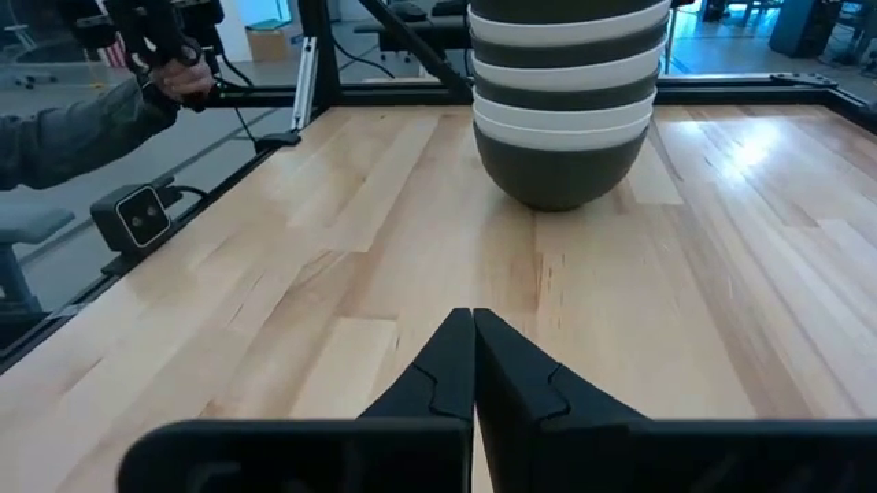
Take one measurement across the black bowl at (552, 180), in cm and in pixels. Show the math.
Physical size ≈ 11.8 cm
Edge pixels: (484, 166), (626, 172)
Size in pixels = √((626 - 484)² + (172 - 166)²) = 142 px
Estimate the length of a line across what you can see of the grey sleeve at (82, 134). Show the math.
Physical size ≈ 9.5 cm
Edge pixels: (74, 104), (93, 169)
Size in pixels = √((93 - 74)² + (169 - 104)²) = 68 px
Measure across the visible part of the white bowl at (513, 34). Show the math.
Physical size ≈ 12.8 cm
Edge pixels: (470, 27), (657, 22)
Size in pixels = √((657 - 470)² + (27 - 22)²) = 187 px
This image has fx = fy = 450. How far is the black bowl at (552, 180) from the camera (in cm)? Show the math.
Distance = focal length · physical size / size in pixels = 450 · 11.8 / 142 = 37.4 cm
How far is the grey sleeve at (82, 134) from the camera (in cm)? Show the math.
Distance = focal length · physical size / size in pixels = 450 · 9.5 / 68 = 62.9 cm
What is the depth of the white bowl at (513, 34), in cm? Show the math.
Distance = focal length · physical size / size in pixels = 450 · 12.8 / 187 = 30.8 cm
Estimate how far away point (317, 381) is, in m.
0.27
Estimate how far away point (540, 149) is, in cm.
34.0
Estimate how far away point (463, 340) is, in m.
0.09
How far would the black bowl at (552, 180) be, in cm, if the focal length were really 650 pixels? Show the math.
Distance = focal length · physical size / size in pixels = 650 · 11.8 / 142 = 54.0 cm
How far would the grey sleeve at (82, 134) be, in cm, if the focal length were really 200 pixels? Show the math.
Distance = focal length · physical size / size in pixels = 200 · 9.5 / 68 = 27.9 cm
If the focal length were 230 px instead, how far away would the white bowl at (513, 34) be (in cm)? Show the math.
Distance = focal length · physical size / size in pixels = 230 · 12.8 / 187 = 15.7 cm
